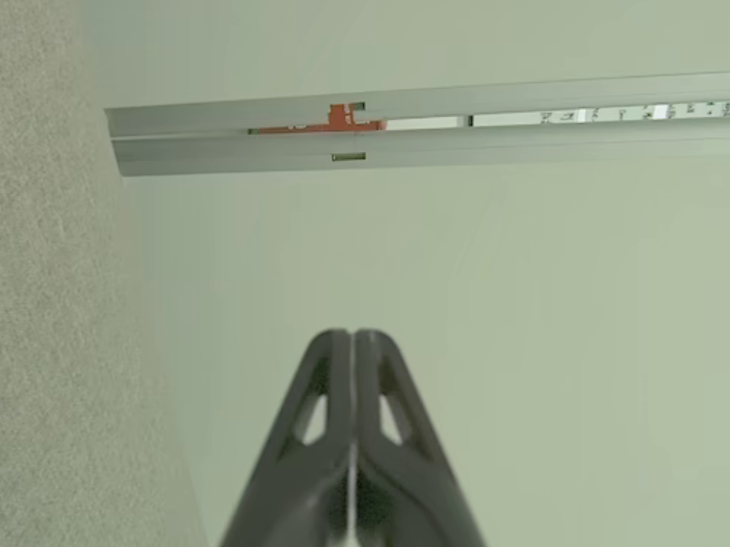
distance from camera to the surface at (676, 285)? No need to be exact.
782 millimeters
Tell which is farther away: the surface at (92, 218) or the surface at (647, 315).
the surface at (647, 315)
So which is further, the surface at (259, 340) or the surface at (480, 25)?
the surface at (259, 340)
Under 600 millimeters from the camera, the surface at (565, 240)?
no
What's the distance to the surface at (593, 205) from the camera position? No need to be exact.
738 millimeters
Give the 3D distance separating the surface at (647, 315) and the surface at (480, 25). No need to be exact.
374 millimeters
